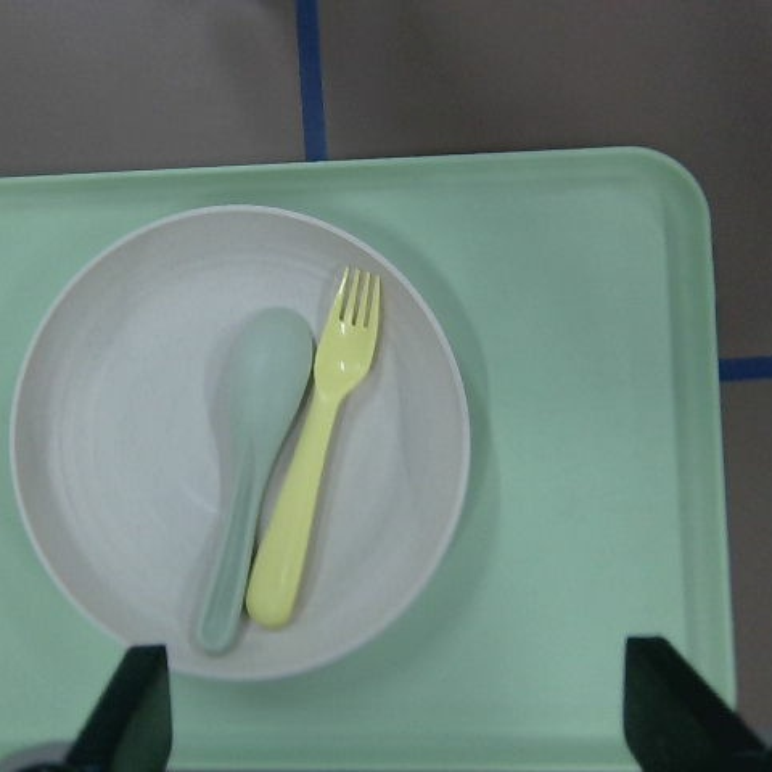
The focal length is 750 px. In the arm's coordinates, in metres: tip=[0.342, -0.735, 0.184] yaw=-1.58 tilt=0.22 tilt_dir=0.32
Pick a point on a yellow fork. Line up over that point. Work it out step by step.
Yellow fork: at (344, 349)
Spot straight below the gripper: (396, 559)
Error right in the picture: about -0.020 m
Error up in the picture: about 0.093 m
Picture right, in the arm's axes = (cos(yaw), sin(yaw)) = (cos(-1.58), sin(-1.58)) = (-0.009, -1.000)
Picture up, in the arm's axes = (-sin(yaw), cos(yaw)) = (1.000, -0.009)
Move = error right * picture right + error up * picture up = -0.020 * (-0.009, -1.000) + 0.093 * (1.000, -0.009) = (0.093, 0.019) m
Target = tip + move = (0.342, -0.735) + (0.093, 0.019) = (0.435, -0.716) m
Distance to move = sqrt(0.093^2 + 0.019^2) = 0.095 m
Lined up already (within 0.02 m)? 0.095 >= 0.02, so no
